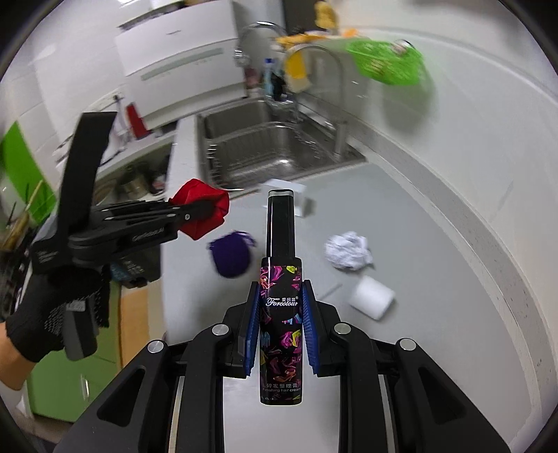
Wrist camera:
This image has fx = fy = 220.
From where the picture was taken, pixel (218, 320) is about 27.4 cm away.
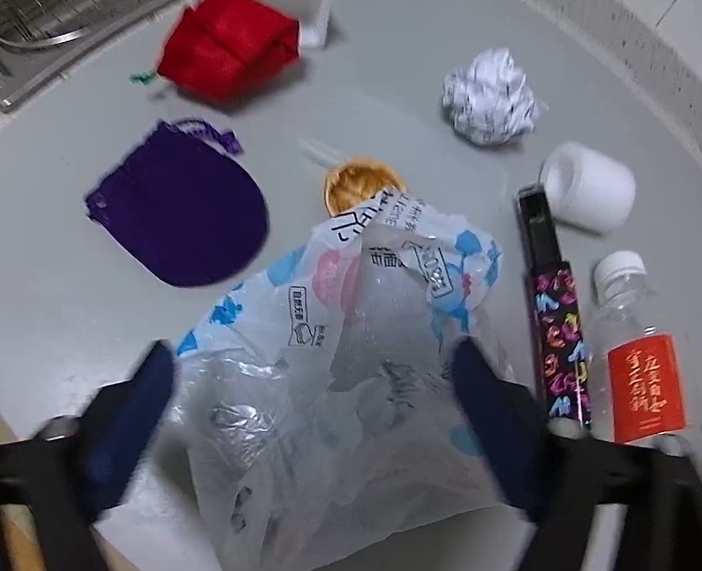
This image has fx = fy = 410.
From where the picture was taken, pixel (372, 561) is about 14.5 cm away.
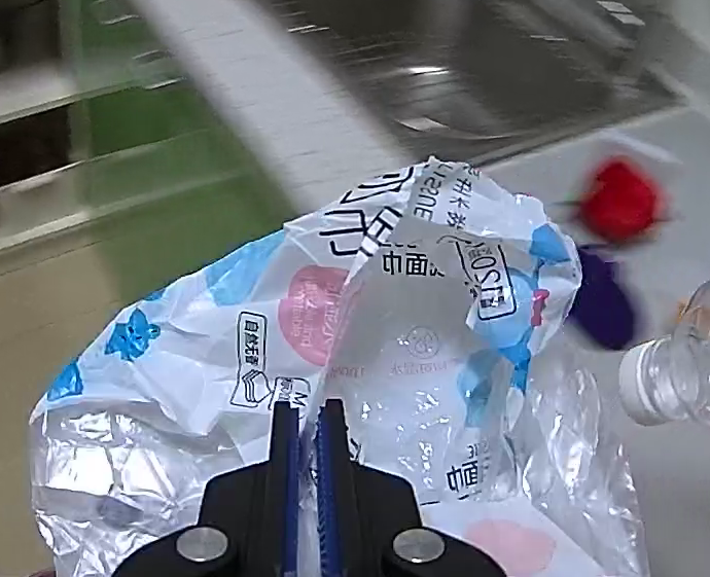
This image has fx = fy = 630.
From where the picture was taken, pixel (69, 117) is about 120.8 cm away.
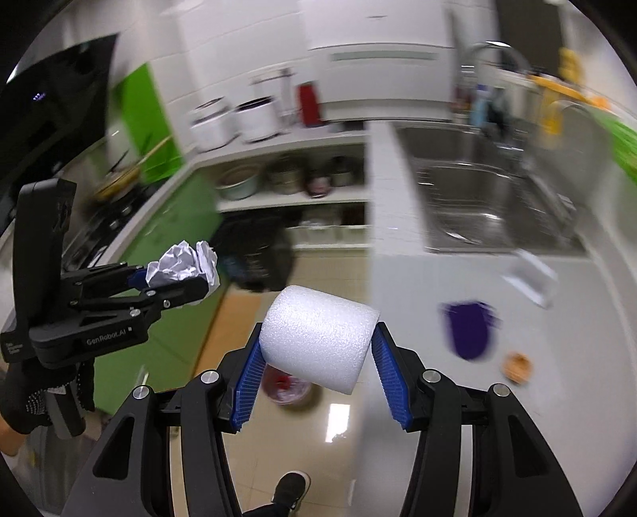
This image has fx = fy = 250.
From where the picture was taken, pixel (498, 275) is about 29.7 cm away.
